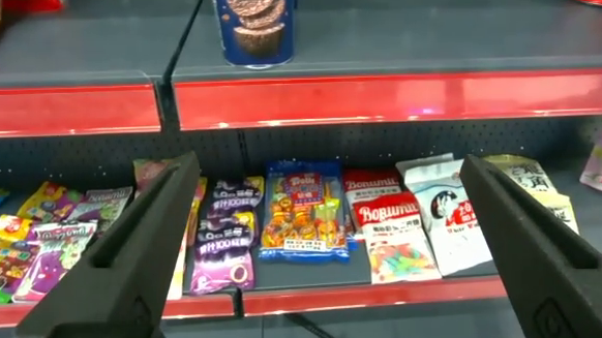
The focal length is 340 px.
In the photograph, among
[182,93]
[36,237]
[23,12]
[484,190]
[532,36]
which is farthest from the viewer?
[36,237]

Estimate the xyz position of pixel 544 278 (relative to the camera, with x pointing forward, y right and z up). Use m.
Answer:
(0.079, 0.058, -0.026)

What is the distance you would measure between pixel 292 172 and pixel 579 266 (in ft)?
2.15

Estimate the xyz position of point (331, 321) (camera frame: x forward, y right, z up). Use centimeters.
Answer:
(92.6, 8.5, -42.4)

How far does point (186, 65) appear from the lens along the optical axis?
303 mm

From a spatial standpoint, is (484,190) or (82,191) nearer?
(484,190)

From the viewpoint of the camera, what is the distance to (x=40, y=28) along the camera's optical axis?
379mm

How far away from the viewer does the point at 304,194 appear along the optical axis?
687 millimetres

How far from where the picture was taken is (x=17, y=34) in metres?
0.36

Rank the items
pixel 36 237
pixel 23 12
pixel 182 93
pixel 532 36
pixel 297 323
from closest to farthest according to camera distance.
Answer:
pixel 182 93 → pixel 532 36 → pixel 23 12 → pixel 36 237 → pixel 297 323

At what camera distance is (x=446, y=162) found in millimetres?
704

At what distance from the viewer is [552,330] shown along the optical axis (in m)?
0.08

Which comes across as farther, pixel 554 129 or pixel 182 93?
pixel 554 129

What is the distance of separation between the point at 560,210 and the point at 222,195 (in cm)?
69.3

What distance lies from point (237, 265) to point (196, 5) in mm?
414

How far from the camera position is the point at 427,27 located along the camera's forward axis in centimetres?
35.4

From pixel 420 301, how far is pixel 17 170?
886mm

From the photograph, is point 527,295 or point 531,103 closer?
point 527,295

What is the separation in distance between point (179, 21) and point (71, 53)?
11.2 cm

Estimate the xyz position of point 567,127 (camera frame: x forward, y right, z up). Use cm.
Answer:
(75.1, 59.4, 9.2)

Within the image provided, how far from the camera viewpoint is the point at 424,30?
0.35 metres

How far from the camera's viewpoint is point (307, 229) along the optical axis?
2.078 feet

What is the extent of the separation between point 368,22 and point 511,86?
0.16m
